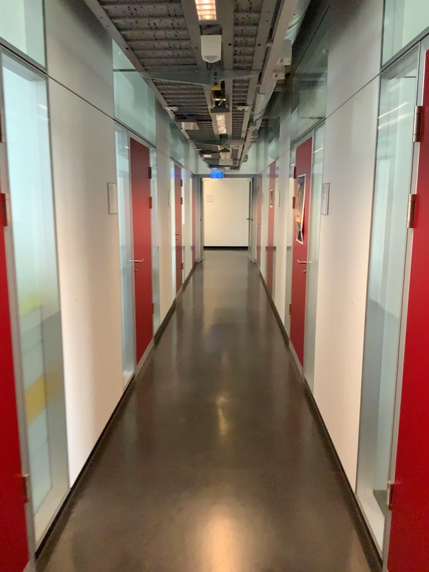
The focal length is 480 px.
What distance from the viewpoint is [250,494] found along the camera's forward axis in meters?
2.62

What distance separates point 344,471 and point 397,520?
2.87 feet

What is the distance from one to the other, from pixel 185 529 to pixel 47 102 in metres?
2.13

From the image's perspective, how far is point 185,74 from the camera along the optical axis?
266 centimetres

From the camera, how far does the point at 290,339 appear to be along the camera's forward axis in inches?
195

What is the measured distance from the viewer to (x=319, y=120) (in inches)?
138

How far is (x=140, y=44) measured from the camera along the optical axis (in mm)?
2270

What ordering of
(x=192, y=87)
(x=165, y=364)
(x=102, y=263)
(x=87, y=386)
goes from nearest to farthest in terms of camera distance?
(x=87, y=386) < (x=192, y=87) < (x=102, y=263) < (x=165, y=364)

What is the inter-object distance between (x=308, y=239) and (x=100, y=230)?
1.67 meters

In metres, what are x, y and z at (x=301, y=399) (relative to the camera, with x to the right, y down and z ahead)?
(0.70, 0.96, 3.79)

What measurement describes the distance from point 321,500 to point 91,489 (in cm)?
126

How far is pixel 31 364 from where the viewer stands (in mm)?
2125

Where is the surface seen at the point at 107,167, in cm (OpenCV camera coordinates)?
(-71, -75, 317)

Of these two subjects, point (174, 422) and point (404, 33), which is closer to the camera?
point (404, 33)

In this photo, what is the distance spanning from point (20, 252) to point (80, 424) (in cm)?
125

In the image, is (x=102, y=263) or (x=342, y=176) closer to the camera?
(x=342, y=176)

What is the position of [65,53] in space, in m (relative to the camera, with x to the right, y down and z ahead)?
(-0.75, -1.14, 2.40)

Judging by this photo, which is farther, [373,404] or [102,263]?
[102,263]

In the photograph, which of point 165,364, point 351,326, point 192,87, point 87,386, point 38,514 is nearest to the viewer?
point 38,514

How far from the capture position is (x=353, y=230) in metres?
2.48

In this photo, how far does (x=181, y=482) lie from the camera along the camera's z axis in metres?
2.72

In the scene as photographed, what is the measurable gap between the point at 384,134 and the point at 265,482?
198 cm

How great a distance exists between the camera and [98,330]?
10.3 feet
